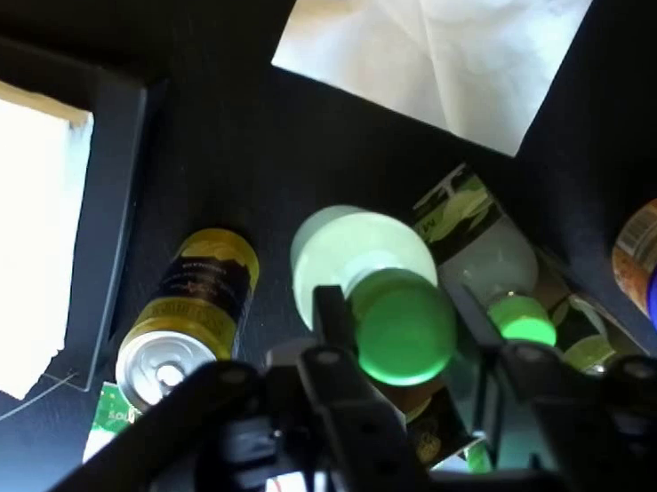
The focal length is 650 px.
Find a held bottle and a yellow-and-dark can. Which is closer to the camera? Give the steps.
Held bottle: pixel (358, 242), depth ≈ 20.4 cm
Yellow-and-dark can: pixel (188, 310), depth ≈ 32.7 cm
Compare the depths: 20.4 < 32.7
Answer: held bottle
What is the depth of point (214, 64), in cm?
40.6
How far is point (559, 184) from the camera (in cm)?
41.4
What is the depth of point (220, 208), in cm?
44.1
